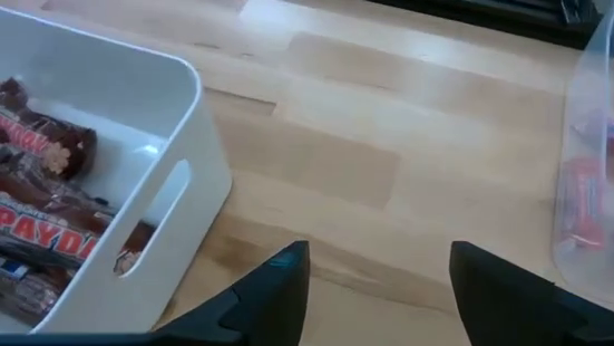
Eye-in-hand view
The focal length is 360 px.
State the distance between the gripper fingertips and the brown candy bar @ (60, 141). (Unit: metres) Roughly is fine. About 0.21 m
